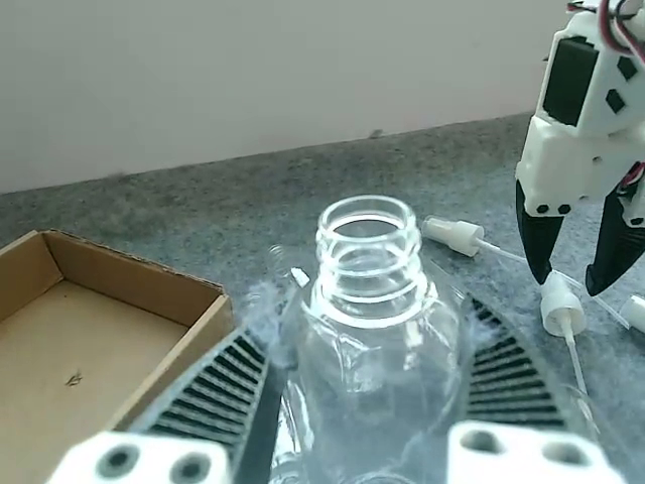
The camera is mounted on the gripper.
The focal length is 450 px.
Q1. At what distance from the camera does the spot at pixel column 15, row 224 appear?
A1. 39.1 centimeters, roughly.

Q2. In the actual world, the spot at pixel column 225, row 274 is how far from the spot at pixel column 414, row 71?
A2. Estimated: 29.6 centimeters.

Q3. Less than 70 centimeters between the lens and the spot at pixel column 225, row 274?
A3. Yes

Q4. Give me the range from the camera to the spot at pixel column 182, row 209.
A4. Somewhere near 41.7 centimeters.

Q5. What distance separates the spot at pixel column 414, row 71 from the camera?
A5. The spot at pixel column 414, row 71 sits about 47.6 centimeters away.

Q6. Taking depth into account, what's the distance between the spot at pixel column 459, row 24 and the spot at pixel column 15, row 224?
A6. That's roughly 45.7 centimeters.

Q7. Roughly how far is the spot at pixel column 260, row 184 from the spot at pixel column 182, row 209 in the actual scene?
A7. Around 8.3 centimeters, point to point.

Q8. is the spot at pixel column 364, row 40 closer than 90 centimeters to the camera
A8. Yes

